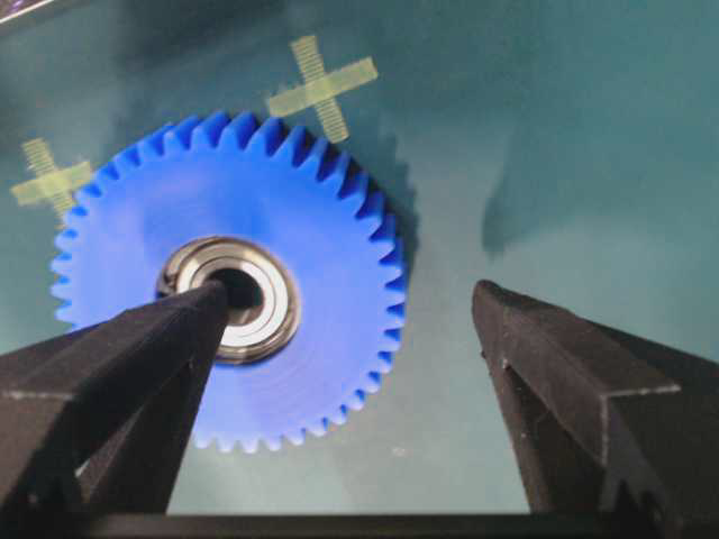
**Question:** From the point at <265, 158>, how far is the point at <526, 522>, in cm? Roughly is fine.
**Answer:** About 10 centimeters

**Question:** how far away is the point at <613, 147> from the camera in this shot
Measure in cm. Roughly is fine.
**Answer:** About 17 centimeters

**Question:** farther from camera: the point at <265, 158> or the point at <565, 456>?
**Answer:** The point at <265, 158>

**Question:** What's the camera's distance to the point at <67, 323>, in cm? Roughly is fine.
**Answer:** About 20 centimeters

